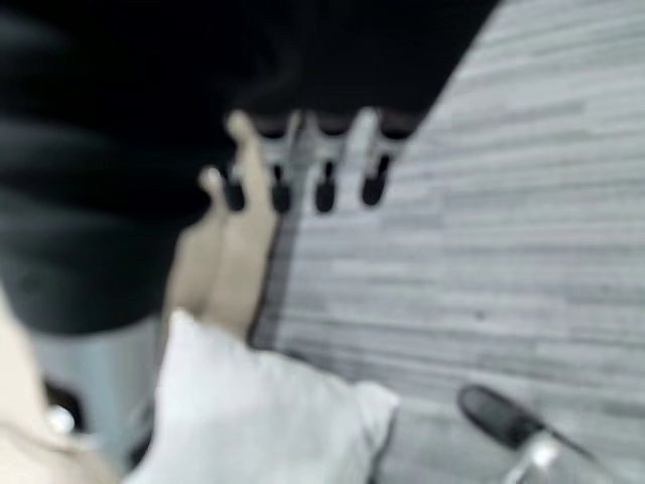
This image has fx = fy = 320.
The spot at (304, 216) is at a depth of 75cm.
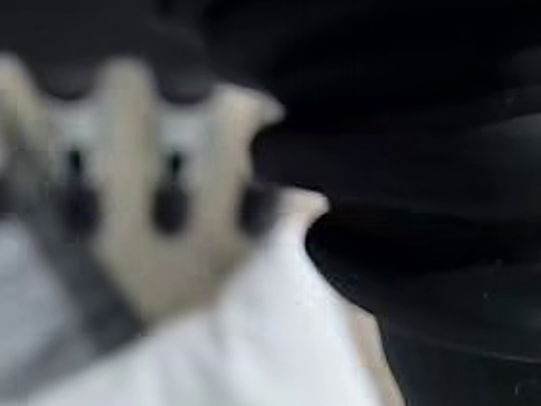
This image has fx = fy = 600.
The spot at (163, 368) is at a depth of 36cm.
